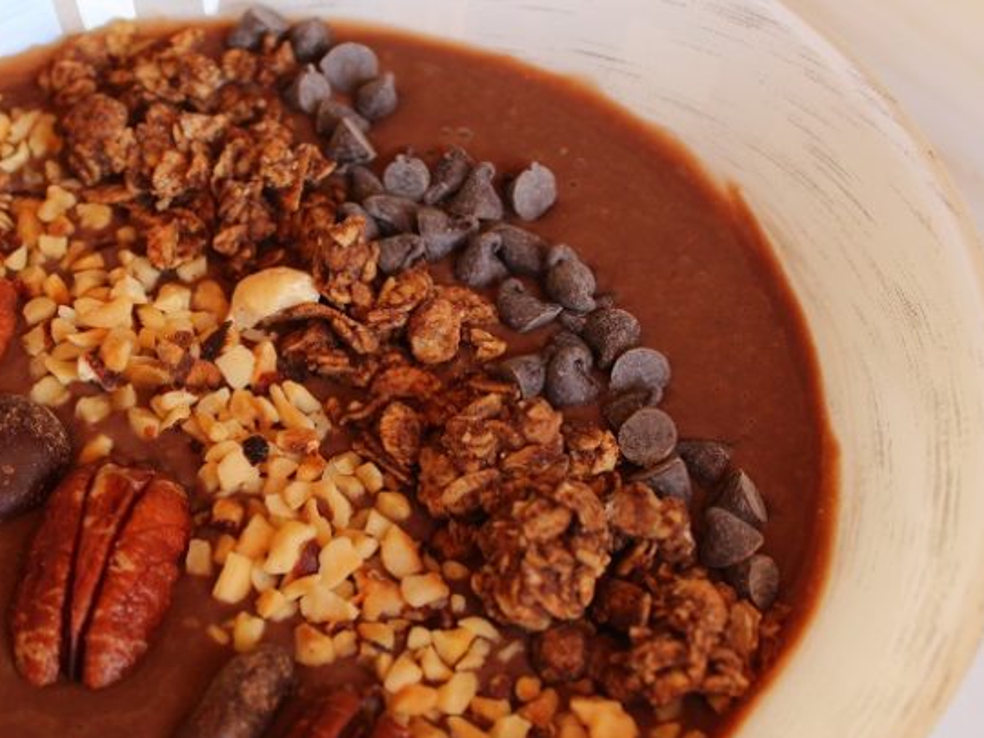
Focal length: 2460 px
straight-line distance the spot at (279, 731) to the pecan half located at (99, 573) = 0.03 m.
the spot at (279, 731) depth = 0.29 m.
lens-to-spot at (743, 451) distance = 0.31 m.
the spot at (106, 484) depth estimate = 0.30 m.
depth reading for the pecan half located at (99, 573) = 0.29 m.
